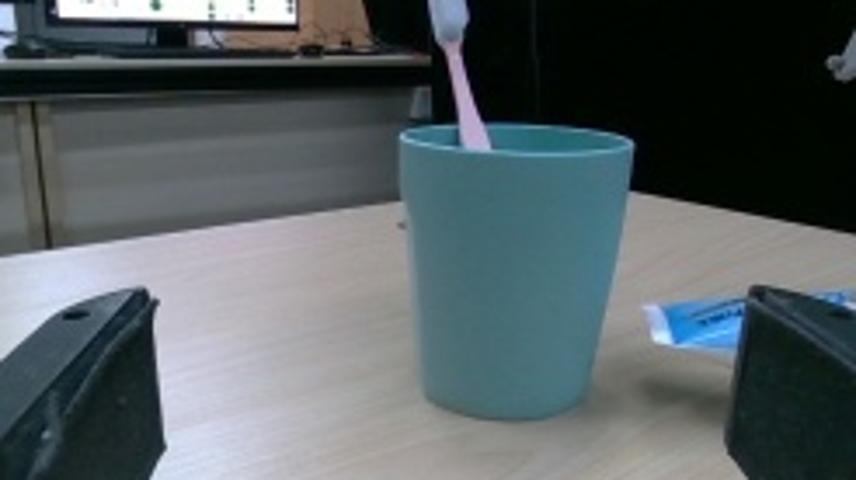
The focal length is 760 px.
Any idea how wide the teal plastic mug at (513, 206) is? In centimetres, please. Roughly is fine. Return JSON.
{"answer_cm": 7}

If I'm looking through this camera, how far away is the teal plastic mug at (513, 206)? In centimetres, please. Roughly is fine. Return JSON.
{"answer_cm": 25}

